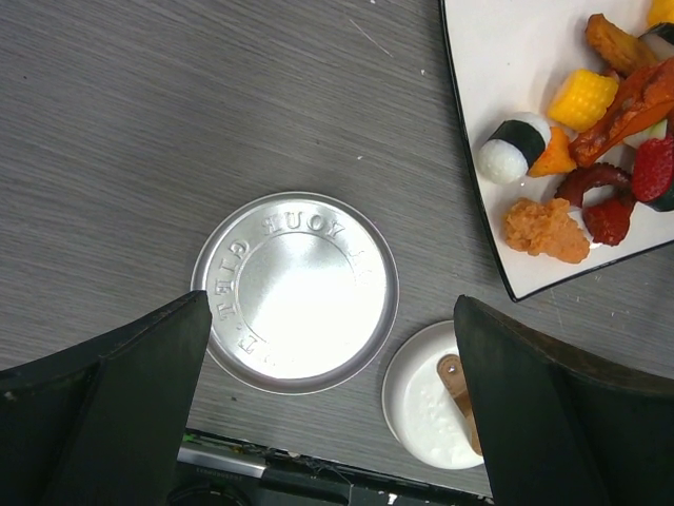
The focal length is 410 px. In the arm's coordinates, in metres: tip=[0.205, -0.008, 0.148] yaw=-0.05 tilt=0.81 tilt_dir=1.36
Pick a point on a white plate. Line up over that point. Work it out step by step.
White plate: pixel (424, 419)
Where the gripper would land: (300, 261)
Gap right in the image ≈ 0.084 m
Gap up in the image ≈ -0.108 m
Image right, in the arm's axes = (cos(yaw), sin(yaw)) = (cos(-0.05), sin(-0.05)) = (0.999, -0.050)
Image up, in the arm's axes = (-sin(yaw), cos(yaw)) = (0.050, 0.999)
Move = gap right · image right + gap up · image up = 0.084 · (0.999, -0.050) + (-0.108) · (0.050, 0.999) = (0.079, -0.112) m
Target = tip + move = (0.205, -0.008) + (0.079, -0.112) = (0.284, -0.120) m
Length of the move = √(0.079² + (-0.112)²) = 0.137 m
Lined up before moving (within 0.02 m)? 0.137 ≥ 0.02, so no
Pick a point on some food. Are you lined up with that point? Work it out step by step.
Food: pixel (537, 227)
Where the gripper would land: (300, 261)
Gap right in the image ≈ 0.143 m
Gap up in the image ≈ 0.025 m
Image right, in the arm's axes = (cos(yaw), sin(yaw)) = (cos(-0.05), sin(-0.05)) = (0.999, -0.050)
Image up, in the arm's axes = (-sin(yaw), cos(yaw)) = (0.050, 0.999)
Move = gap right · image right + gap up · image up = 0.143 · (0.999, -0.050) + 0.025 · (0.050, 0.999) = (0.144, 0.018) m
Target = tip + move = (0.205, -0.008) + (0.144, 0.018) = (0.349, 0.010) m
Length of the move = √(0.144² + 0.018²) = 0.145 m
Lined up (within 0.02 m)? 0.145 ≥ 0.02, so no
